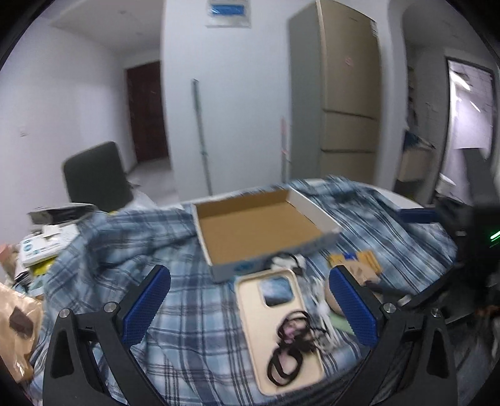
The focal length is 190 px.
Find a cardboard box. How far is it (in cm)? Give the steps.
Pixel: (240, 231)
Endpoints: (201, 245), (322, 209)
Size in the image = √((322 − 201)² + (245 − 209)²) = 126 px
Actual size ≈ 25.1 cm
Depth = focal length × actual size / size in the image = 190 × 25.1 / 126 = 37.8 cm
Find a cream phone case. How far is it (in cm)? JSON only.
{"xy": [261, 320], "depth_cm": 19.0}
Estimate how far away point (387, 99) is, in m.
1.069
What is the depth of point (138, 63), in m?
2.501
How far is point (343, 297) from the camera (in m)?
0.090
